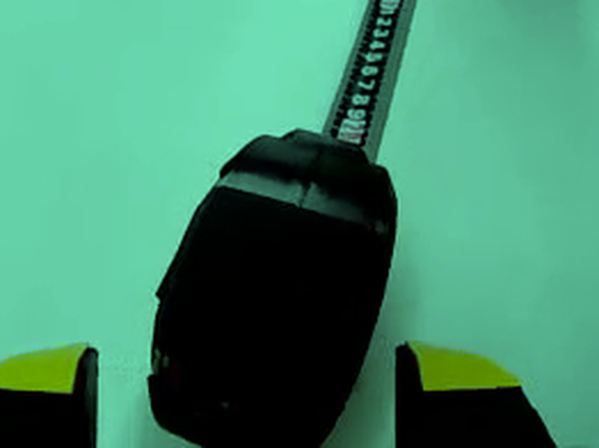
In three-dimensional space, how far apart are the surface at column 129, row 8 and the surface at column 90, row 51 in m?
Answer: 0.042
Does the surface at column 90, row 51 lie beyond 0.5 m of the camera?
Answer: no
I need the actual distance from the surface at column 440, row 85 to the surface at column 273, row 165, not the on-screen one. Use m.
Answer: 0.165
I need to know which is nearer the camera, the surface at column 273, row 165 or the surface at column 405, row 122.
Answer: surface at column 273, row 165
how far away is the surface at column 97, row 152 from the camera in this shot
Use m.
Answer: 0.200
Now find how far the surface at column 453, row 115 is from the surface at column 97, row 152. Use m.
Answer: 0.169
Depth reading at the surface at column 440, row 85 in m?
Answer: 0.233
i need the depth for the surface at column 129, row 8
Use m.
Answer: 0.250
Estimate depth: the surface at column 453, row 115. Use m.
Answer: 0.224
